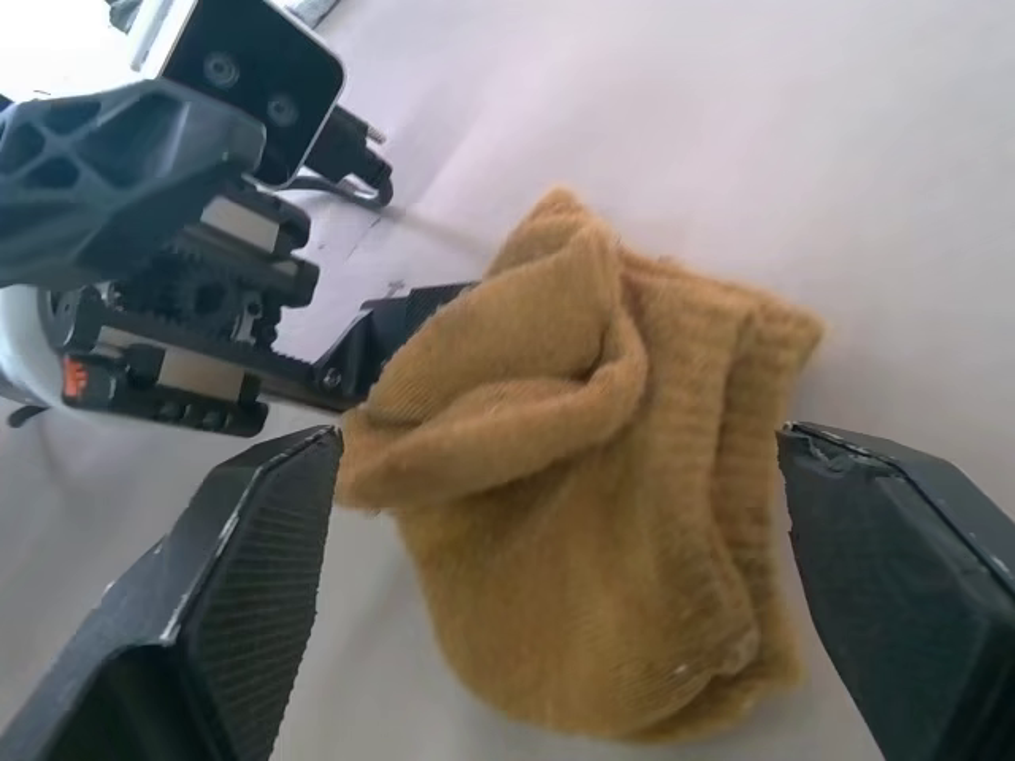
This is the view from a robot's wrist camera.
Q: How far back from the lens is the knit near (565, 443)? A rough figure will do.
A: 12 centimeters
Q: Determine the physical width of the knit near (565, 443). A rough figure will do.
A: 9 centimeters
